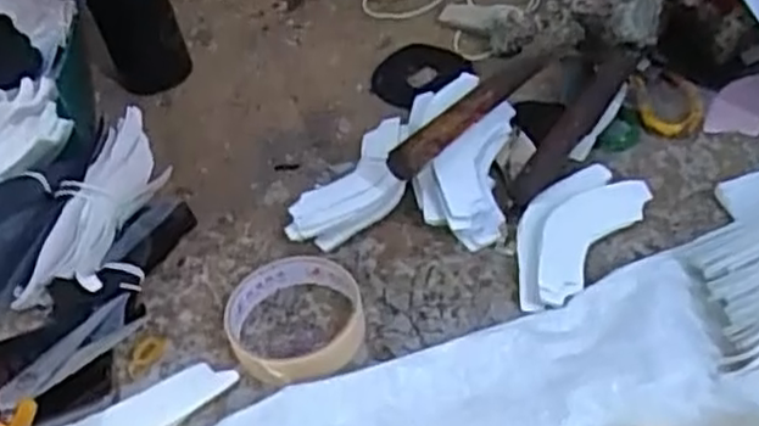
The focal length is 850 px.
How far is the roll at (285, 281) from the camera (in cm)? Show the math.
Opposite edges: (223, 320), (365, 320)
Real size ≈ 9.0 cm
Size in pixels = 365 − 223 = 142 px
Depth = focal length × real size ÷ size in pixels = 850 × 9.0 ÷ 142 = 53.9 cm
